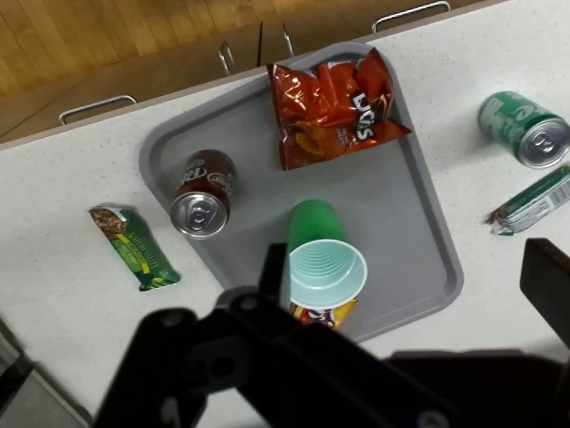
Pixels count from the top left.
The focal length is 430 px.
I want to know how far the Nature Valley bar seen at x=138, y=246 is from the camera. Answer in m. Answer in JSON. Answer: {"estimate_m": 0.542}
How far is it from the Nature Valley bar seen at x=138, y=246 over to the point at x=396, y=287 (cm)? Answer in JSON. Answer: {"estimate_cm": 35.3}
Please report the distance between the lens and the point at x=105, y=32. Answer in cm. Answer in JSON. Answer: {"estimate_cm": 124.7}
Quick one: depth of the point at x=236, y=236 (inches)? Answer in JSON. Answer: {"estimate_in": 22.3}
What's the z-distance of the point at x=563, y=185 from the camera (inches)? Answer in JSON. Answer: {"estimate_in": 20.5}
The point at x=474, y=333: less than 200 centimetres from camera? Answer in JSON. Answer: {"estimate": true}
